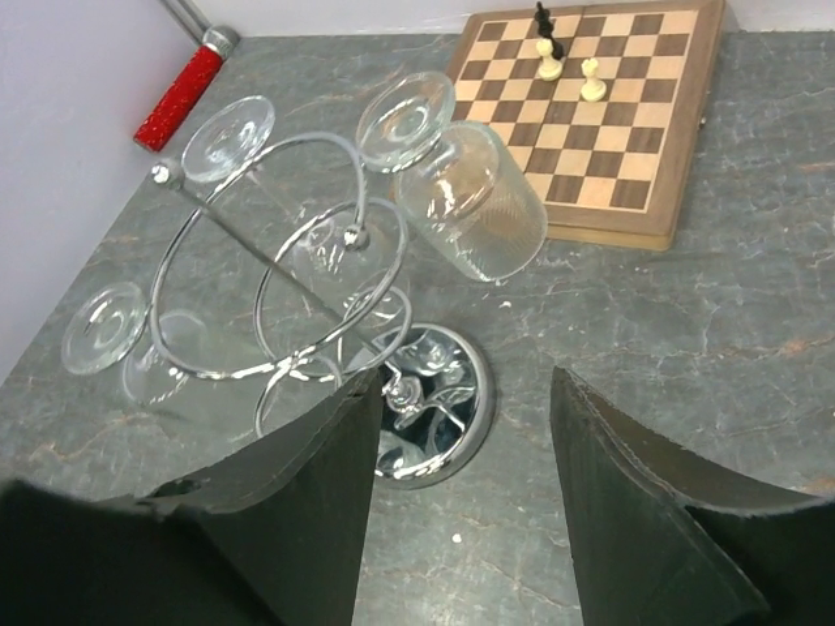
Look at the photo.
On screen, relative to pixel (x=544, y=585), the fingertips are higher.
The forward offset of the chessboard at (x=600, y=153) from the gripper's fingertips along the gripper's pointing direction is 36.7 cm.
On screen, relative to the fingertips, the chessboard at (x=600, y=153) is higher.
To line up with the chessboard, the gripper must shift right.
